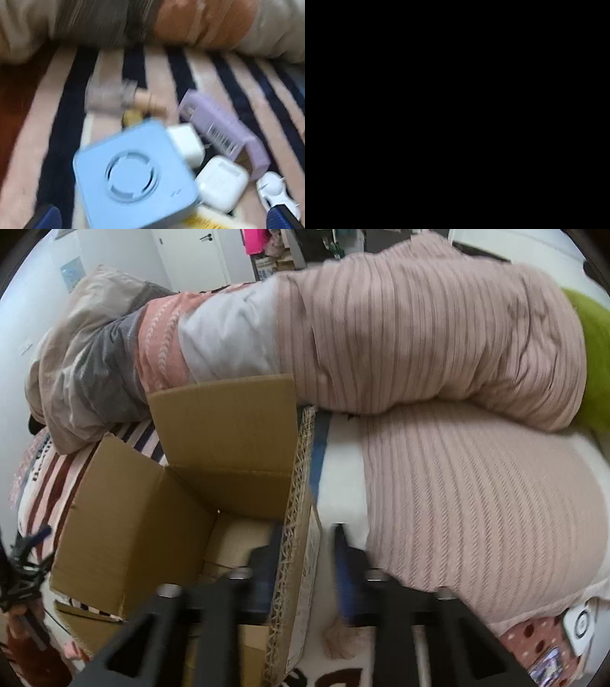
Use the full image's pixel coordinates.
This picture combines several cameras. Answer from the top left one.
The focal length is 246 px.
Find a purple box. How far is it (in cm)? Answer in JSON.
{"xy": [220, 132], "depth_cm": 23.5}
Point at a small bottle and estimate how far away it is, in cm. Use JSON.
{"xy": [117, 100], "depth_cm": 26.1}
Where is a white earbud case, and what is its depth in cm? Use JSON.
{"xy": [220, 182], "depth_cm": 21.3}
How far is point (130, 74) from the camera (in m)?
0.324
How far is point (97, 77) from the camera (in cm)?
30.5
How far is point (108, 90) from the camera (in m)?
0.254
